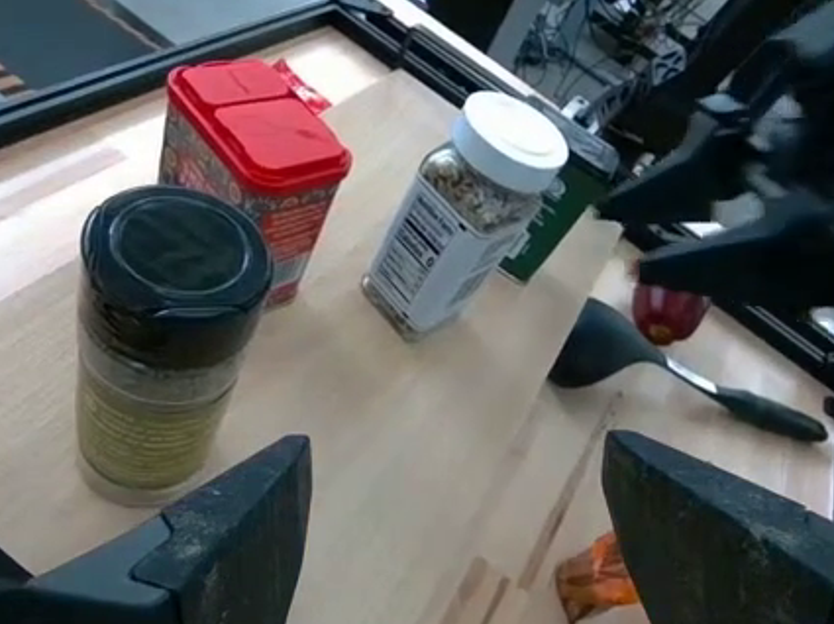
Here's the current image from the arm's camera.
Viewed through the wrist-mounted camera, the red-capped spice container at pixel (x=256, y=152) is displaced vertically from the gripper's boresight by 4.5 cm up.
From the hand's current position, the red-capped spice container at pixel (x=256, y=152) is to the left.
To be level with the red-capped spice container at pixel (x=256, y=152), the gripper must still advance 12.9 cm.
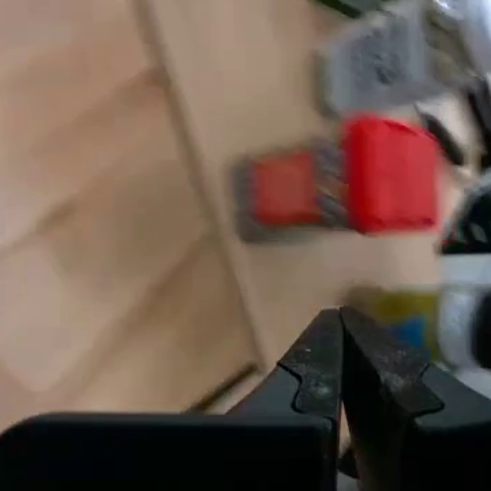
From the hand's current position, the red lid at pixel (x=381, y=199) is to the right.
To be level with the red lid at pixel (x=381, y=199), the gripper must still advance 21.4 cm.
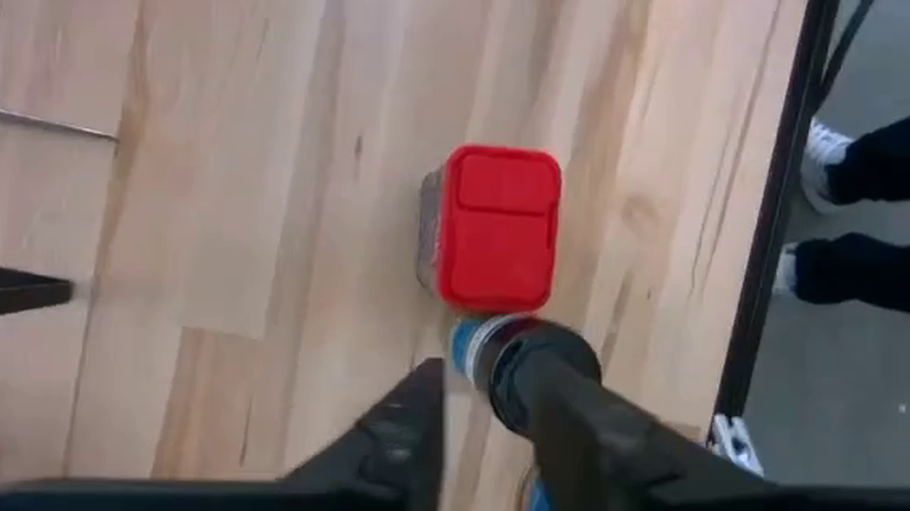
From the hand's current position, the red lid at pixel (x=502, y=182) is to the right.
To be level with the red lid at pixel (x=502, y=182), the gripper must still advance 11.2 cm.
